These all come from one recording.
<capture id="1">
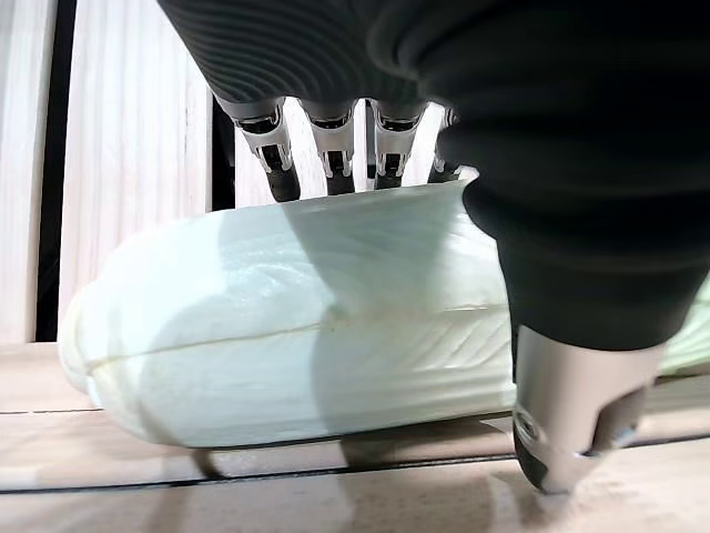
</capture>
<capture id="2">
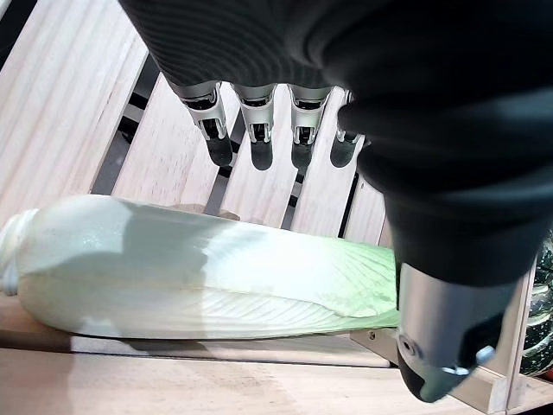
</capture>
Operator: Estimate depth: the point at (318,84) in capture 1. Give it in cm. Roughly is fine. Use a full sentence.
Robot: From the lens, the point at (318,84) in capture 1 is about 8 centimetres away.
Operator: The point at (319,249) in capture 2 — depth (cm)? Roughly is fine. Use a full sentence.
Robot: The point at (319,249) in capture 2 appears at a camera distance of 19 centimetres.
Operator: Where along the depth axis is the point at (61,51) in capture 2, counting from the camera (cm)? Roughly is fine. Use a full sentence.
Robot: Relative to the camera, the point at (61,51) in capture 2 sits at a depth of 16 centimetres.
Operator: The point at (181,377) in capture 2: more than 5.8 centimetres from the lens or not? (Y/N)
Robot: Y
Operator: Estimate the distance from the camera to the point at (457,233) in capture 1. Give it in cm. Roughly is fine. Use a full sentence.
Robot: From where the picture was taken, the point at (457,233) in capture 1 is about 9 centimetres away.
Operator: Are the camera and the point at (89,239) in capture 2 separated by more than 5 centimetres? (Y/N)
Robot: Y
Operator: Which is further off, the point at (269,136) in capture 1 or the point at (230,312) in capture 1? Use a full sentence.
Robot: Comparing the point at (269,136) in capture 1 with the point at (230,312) in capture 1, the object at greater depth is the point at (269,136) in capture 1.
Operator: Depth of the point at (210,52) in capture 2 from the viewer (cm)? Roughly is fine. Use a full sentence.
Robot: The point at (210,52) in capture 2 appears at a camera distance of 8 centimetres.
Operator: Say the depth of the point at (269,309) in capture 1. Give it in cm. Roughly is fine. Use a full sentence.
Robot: From the lens, the point at (269,309) in capture 1 is about 8 centimetres away.
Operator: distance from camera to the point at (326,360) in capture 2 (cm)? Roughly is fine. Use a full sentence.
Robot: The point at (326,360) in capture 2 sits 17 centimetres from the camera.
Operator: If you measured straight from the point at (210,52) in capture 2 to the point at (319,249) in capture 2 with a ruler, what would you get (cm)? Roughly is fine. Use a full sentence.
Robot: The estimated distance from the point at (319,249) in capture 2 to the point at (210,52) in capture 2 is 14 centimetres.
